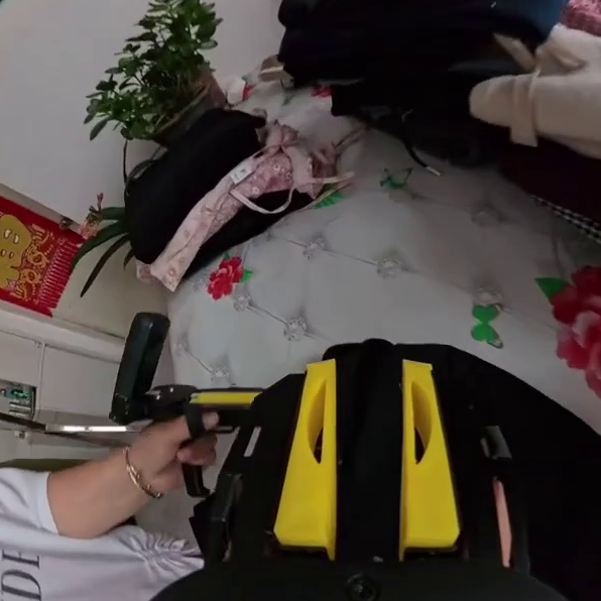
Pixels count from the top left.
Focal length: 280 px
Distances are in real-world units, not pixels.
How far apart, point to point, are pixel (x=315, y=164) and pixel (x=541, y=330)? Answer: 34.9 cm
How far apart, point to point, are pixel (x=206, y=446) and pixel (x=547, y=331)? Answer: 34.2 cm
How far apart, point to point, are pixel (x=134, y=332) and pixel (x=554, y=217)? Answer: 44.8 cm
So is pixel (x=315, y=164) further from the camera than 50 cm, would you say? Answer: no
